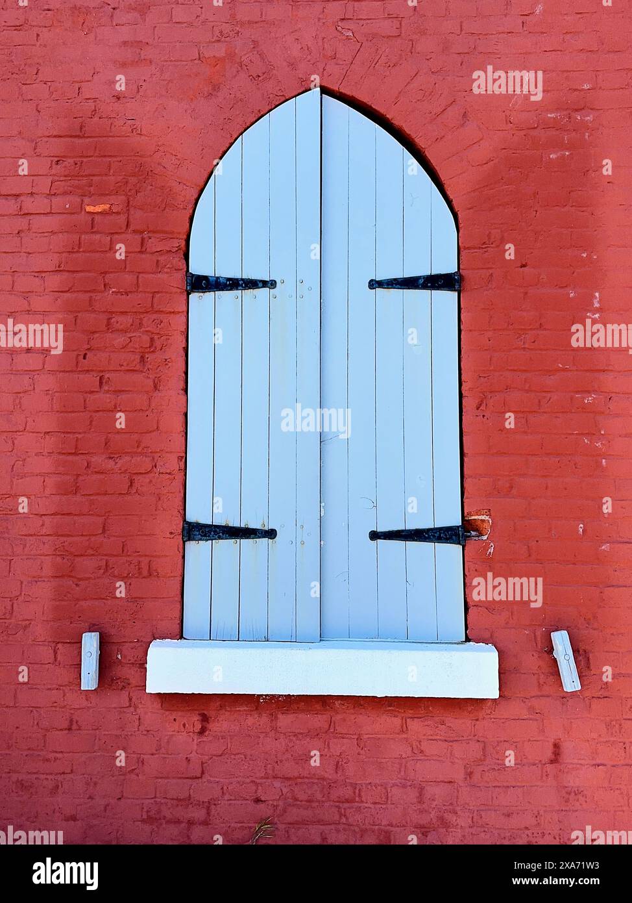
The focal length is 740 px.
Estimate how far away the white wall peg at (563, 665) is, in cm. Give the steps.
Endpoints: (556, 630), (572, 692)
Physical span ≈ 23.6 cm
Apparent span = √((572 - 556)² + (692 - 630)²) = 64 px
Distance = focal length × physical span / apparent span = 740 × 23.6 / 64 = 272.9 cm
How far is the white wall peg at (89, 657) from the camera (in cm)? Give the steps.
Endpoints: (90, 631), (89, 690)
Physical span ≈ 22.2 cm
Apparent span = √((90 - 89)² + (690 - 631)²) = 59 px
Distance = focal length × physical span / apparent span = 740 × 22.2 / 59 = 278.4 cm
